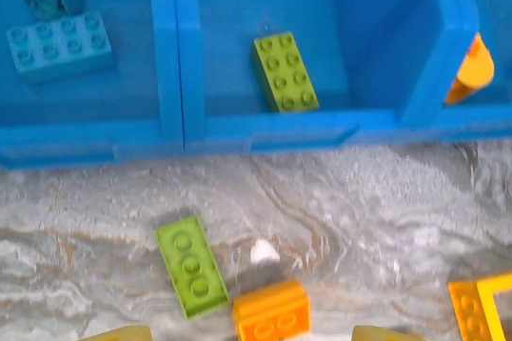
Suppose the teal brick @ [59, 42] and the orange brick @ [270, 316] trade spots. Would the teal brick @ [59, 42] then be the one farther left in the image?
No.
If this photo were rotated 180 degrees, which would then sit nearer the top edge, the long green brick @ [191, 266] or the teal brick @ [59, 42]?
The long green brick.
